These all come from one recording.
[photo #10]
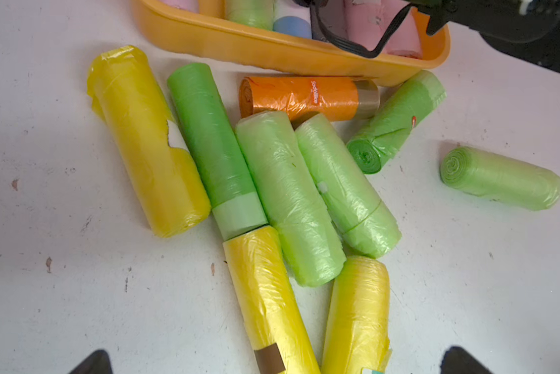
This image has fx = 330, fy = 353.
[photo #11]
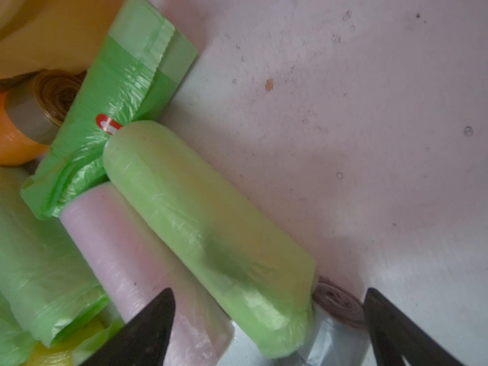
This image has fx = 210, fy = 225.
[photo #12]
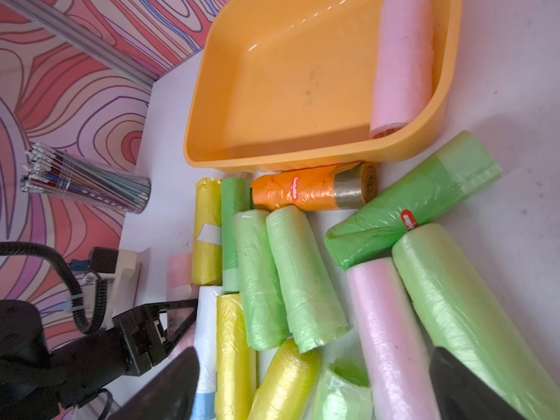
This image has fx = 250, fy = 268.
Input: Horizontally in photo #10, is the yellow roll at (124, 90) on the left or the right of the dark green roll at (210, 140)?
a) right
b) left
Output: b
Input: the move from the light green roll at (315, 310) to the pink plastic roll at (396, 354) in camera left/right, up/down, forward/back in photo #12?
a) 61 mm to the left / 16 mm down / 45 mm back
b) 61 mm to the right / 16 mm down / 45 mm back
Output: b
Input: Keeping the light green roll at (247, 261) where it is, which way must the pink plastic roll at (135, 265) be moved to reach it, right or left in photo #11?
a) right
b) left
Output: a
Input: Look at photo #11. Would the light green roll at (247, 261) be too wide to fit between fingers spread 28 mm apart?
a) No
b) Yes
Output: b
